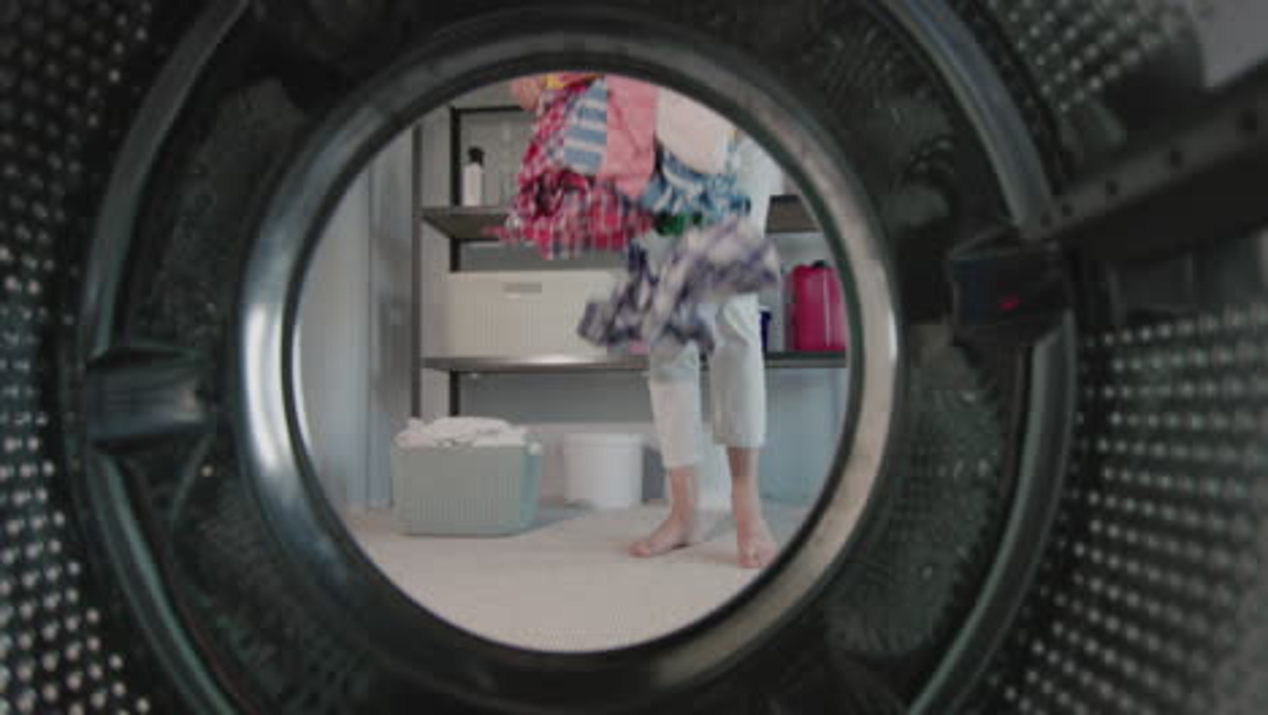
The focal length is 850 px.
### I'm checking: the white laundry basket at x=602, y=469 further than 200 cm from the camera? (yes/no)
yes

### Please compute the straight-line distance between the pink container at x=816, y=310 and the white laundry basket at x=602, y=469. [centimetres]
Approximately 83.6 cm.

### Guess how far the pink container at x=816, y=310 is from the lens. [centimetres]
268.3 cm or so.

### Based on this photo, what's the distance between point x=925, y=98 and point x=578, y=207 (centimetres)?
About 89.3 cm.

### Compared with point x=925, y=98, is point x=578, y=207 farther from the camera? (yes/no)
yes

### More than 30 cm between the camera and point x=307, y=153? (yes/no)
yes

